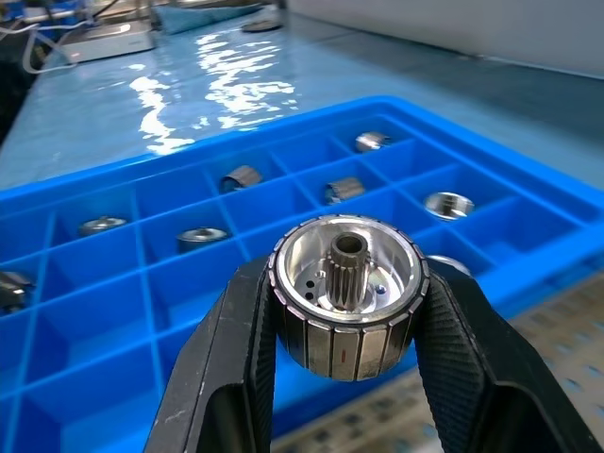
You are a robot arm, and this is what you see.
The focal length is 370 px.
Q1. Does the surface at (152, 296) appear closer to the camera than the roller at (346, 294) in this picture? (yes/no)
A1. No

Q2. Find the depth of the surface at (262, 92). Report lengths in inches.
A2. Approximately 21.2 inches.

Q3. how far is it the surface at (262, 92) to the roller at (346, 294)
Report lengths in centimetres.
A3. They're about 50.8 centimetres apart.

